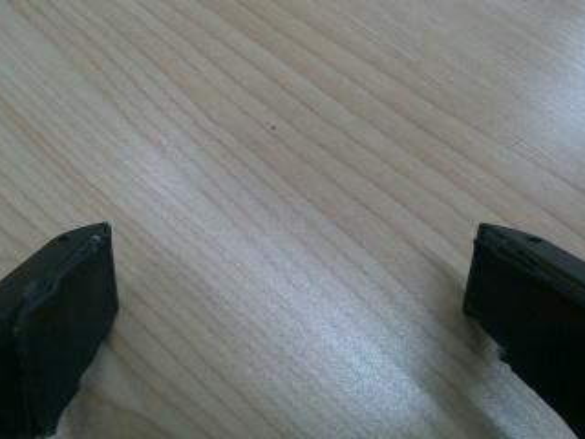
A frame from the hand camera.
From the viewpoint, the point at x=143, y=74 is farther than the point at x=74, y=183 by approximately 2 centimeters.
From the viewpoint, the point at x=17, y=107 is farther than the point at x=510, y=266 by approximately 5 centimeters.
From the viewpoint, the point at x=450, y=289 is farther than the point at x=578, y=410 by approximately 4 centimeters.
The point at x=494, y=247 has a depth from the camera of 8 centimeters.
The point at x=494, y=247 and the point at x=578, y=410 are 3 centimeters apart.
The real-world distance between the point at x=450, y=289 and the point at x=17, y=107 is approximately 14 centimeters.
